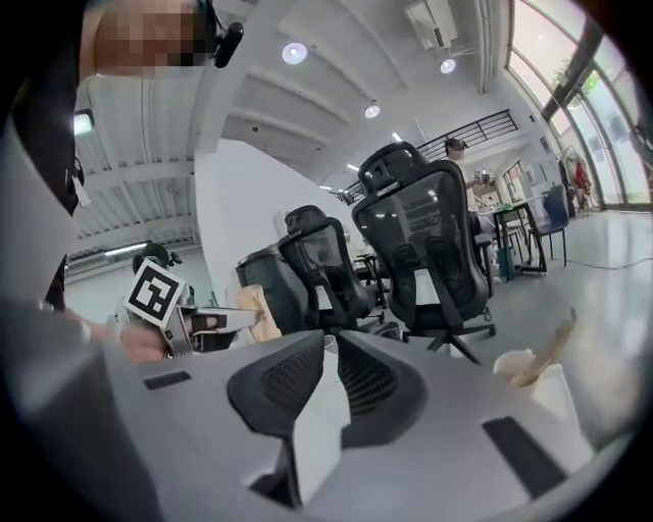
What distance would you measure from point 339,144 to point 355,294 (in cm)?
648.6

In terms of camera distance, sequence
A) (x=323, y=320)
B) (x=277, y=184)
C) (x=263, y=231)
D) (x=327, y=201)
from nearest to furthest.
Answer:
(x=323, y=320) → (x=263, y=231) → (x=277, y=184) → (x=327, y=201)

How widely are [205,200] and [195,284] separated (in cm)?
315.2

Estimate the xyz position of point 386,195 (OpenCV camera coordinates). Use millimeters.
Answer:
(222, -252, 578)

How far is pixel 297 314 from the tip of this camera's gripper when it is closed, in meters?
1.175

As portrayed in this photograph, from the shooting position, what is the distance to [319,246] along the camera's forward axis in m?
0.925

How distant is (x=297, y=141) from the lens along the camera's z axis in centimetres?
502.1

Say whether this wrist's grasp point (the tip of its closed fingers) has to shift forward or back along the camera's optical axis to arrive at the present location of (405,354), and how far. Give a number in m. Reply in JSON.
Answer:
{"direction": "back", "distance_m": 0.041}

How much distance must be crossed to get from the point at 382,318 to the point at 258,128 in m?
6.177

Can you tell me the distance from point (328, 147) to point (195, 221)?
219.95 inches

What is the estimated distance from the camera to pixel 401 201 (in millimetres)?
572

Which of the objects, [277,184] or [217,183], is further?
[277,184]

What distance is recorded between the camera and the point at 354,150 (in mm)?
5244

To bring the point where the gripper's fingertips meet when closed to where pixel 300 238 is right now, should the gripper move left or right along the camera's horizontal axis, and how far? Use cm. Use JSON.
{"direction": "left", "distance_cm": 17.8}

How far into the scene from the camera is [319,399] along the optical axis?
0.304m

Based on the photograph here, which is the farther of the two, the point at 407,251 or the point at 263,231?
the point at 263,231

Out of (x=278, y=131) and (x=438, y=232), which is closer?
(x=438, y=232)

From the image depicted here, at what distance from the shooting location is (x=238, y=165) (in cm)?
249.7

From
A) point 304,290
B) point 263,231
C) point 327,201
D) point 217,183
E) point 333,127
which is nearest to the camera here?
point 304,290

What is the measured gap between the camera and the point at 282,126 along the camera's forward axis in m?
4.136

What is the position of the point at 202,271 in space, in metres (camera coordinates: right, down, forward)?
(-3.351, 0.368, 3.340)

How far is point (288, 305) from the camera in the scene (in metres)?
1.181

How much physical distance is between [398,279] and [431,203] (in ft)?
1.355

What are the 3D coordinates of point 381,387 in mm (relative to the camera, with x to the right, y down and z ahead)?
(26, 67, 64)

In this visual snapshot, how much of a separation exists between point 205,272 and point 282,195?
2851 mm

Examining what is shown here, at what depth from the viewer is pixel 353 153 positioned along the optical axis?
532.4 centimetres

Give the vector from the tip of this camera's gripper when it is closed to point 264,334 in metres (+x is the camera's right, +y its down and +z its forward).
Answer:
(-0.109, 0.082, 0.134)
